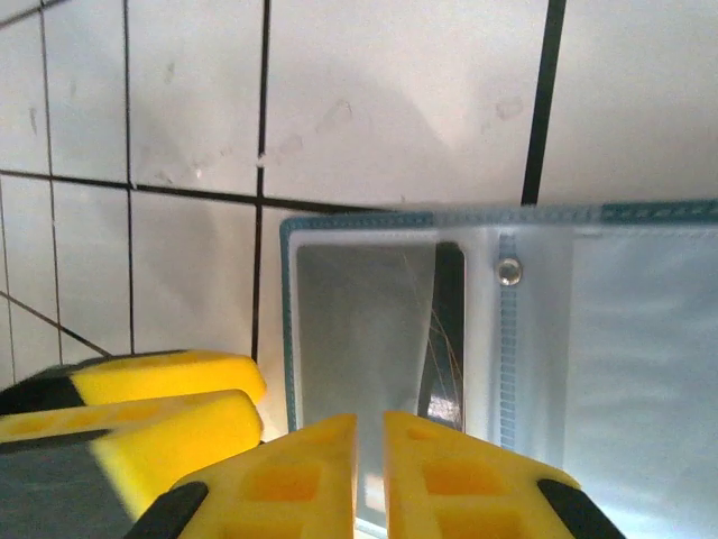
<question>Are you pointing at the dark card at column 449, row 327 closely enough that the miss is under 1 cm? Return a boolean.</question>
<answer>False</answer>
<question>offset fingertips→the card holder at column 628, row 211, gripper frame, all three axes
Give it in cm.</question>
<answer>Right by 5.8 cm, up by 4.1 cm, forward by 2.6 cm.</answer>
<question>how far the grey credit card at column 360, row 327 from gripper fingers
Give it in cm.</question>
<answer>Around 5.3 cm.</answer>
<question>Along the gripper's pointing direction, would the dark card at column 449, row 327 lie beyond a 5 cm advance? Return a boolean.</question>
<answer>False</answer>
